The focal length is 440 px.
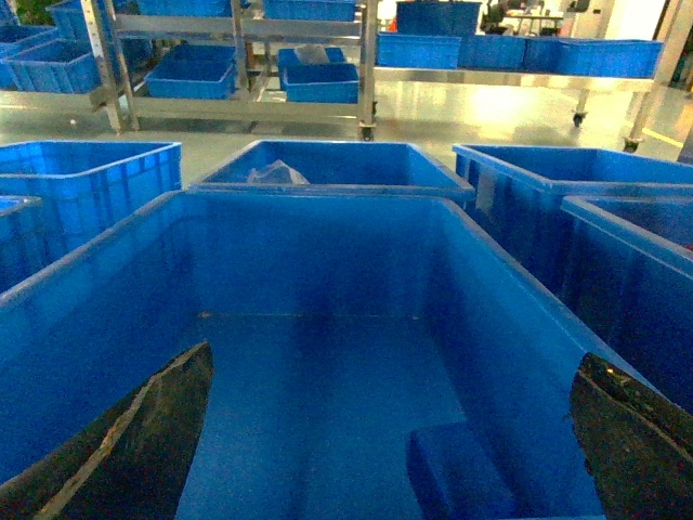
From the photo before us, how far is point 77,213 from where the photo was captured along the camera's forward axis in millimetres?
585

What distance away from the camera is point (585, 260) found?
486 mm

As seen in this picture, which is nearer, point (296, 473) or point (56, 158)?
point (296, 473)

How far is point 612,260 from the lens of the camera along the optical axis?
43.6 centimetres

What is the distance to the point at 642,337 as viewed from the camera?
1.282ft

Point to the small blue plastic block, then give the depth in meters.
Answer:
[460,485], 0.278 meters

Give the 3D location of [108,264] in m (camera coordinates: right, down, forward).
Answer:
(-0.194, -0.003, 0.338)

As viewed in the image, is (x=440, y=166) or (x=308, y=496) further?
(x=440, y=166)

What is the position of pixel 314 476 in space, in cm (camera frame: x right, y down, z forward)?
(-3.3, 16.4, 34.2)

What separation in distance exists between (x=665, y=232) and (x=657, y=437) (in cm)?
55.8

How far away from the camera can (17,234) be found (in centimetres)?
42.7

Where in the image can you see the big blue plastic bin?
(326,261)

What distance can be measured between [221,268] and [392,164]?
0.55 meters

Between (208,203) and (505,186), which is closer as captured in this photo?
(208,203)

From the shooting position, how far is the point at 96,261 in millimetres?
322

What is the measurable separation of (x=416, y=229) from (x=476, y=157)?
0.36m

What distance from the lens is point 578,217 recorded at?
0.48 m

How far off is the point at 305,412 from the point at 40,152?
91.0 centimetres

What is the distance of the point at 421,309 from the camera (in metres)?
0.55
